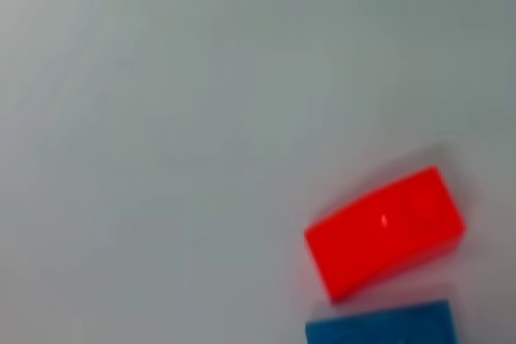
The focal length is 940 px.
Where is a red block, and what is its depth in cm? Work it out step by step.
Position in the image: (409, 221)
Edge pixels: (316, 265), (453, 200)
Apparent size = sqrt((453 - 316)^2 + (265 - 200)^2) = 152 px
Real size ≈ 3.2 cm
Distance from the camera = focal length * real size / apparent size = 940 * 3.2 / 152 = 19.8 cm
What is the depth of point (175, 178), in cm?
21.6
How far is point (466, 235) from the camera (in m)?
0.210
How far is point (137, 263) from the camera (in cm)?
20.9
